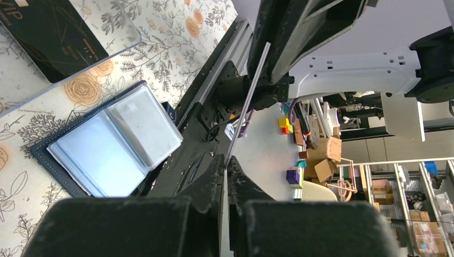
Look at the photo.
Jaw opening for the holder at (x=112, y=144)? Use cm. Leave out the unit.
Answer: 10.0
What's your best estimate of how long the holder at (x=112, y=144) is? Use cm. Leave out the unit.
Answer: 14.4
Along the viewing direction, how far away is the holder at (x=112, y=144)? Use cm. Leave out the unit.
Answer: 26.4
